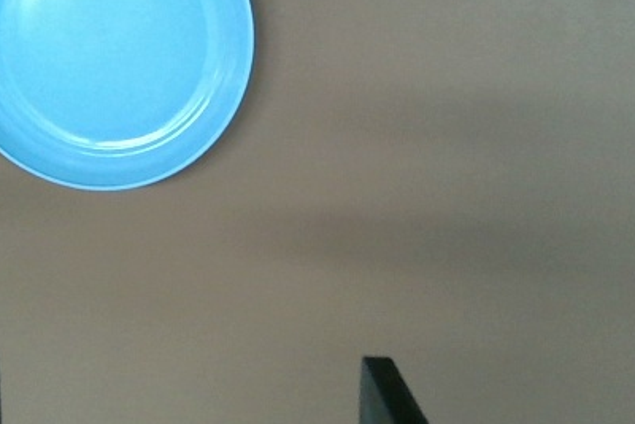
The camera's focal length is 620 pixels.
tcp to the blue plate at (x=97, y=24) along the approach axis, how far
Roughly 25.2 centimetres
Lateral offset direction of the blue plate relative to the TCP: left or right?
Left
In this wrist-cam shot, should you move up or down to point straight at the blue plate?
Up
